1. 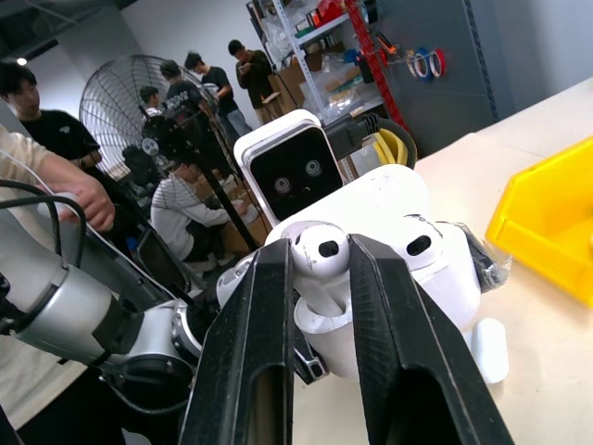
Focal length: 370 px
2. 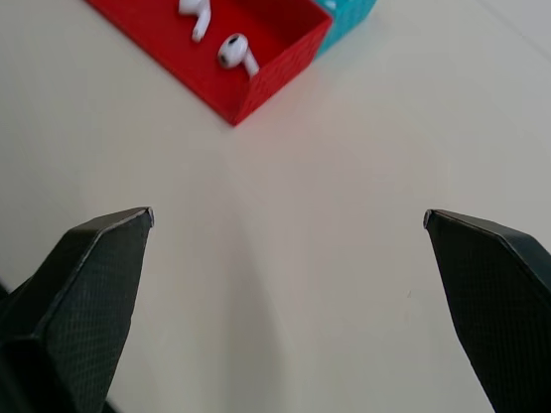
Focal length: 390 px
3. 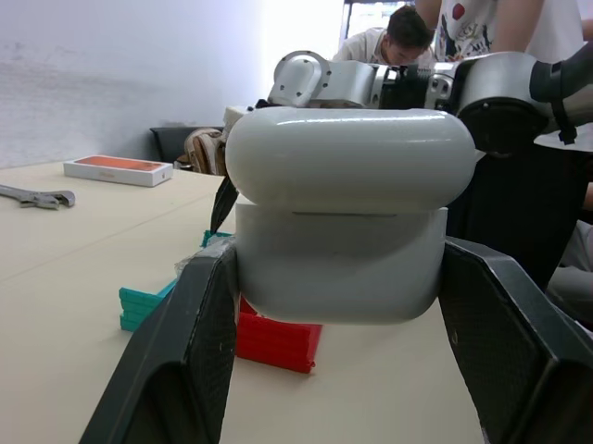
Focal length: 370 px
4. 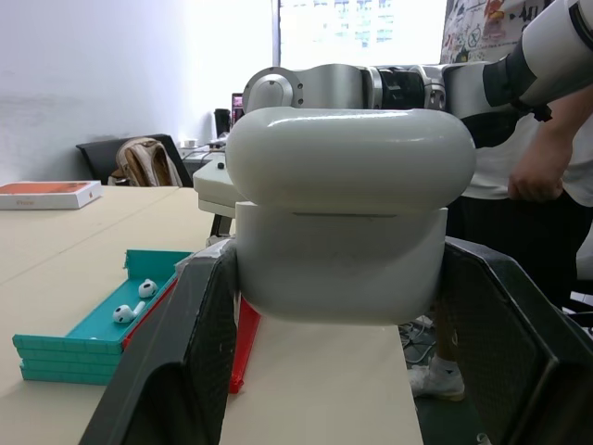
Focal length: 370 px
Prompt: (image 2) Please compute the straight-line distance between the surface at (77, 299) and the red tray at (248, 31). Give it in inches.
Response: 9.5

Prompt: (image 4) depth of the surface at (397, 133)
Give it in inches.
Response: 2.7

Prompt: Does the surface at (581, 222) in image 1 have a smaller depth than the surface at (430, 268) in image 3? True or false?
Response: false

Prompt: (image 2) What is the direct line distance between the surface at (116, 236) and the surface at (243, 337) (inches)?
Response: 4.4

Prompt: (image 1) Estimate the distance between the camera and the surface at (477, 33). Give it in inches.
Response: 35.2

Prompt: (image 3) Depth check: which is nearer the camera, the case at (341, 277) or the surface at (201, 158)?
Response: case at (341, 277)

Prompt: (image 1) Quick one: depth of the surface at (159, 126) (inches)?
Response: 43.7

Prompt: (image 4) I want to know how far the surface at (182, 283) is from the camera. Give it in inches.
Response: 2.9

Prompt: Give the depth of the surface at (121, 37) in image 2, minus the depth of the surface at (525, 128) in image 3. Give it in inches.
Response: -2.6

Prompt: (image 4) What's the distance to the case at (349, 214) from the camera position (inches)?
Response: 3.1

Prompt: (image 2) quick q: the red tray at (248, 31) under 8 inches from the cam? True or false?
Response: false

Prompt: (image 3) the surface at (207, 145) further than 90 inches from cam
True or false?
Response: false

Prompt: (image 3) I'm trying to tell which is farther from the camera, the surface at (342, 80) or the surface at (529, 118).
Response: surface at (342, 80)

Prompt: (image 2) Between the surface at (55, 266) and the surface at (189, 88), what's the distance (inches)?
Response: 7.4

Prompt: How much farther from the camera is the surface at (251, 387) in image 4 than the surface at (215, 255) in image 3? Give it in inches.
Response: 6.4

